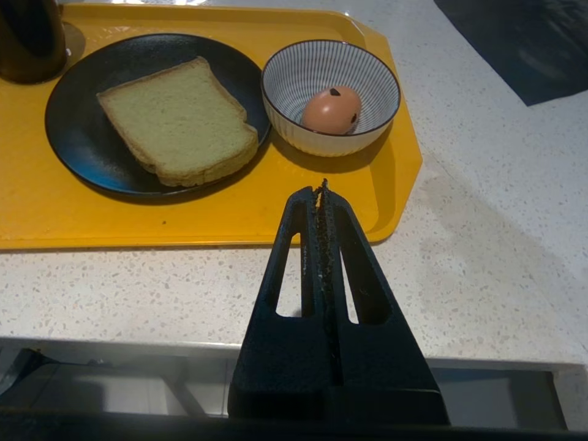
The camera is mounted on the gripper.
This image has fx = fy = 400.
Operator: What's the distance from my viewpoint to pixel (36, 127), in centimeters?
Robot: 35.2 cm
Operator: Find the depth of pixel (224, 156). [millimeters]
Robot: 315 mm
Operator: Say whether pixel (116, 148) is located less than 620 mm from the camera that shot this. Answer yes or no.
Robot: yes
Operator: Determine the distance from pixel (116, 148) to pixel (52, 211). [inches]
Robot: 2.9 in
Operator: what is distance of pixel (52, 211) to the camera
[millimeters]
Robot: 315 mm
